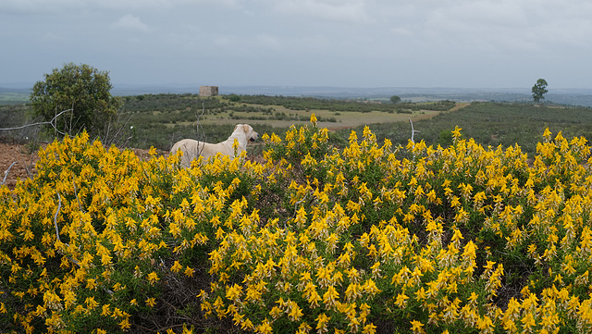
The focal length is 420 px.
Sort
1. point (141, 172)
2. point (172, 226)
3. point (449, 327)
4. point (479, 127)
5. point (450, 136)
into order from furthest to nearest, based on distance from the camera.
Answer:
point (479, 127) → point (450, 136) → point (141, 172) → point (172, 226) → point (449, 327)

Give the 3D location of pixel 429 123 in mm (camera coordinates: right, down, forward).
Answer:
(11002, -3578, 34562)

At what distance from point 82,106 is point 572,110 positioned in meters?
57.6

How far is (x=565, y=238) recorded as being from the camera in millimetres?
3350

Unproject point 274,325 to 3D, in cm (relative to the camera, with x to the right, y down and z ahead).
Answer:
(-15, 108, 286)

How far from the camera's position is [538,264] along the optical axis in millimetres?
3525

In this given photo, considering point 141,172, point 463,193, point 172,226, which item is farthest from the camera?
point 141,172

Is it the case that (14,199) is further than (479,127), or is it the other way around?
(479,127)

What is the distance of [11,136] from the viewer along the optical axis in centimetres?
1543

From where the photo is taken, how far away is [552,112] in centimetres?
5006

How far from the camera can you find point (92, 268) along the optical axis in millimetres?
3670

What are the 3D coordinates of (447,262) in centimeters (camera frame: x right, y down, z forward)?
(106, 67, 294)

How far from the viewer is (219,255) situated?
10.3 ft

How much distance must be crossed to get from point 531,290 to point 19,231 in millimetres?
4910

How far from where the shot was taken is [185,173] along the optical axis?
481cm

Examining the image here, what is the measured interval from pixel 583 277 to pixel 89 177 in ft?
17.1

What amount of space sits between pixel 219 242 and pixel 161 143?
17.2 metres

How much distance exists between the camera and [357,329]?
2664 mm

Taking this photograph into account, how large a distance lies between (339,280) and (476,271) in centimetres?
162

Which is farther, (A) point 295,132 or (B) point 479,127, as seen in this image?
(B) point 479,127

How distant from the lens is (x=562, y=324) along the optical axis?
257cm

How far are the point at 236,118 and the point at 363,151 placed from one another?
31.6m

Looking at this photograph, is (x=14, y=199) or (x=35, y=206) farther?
(x=14, y=199)
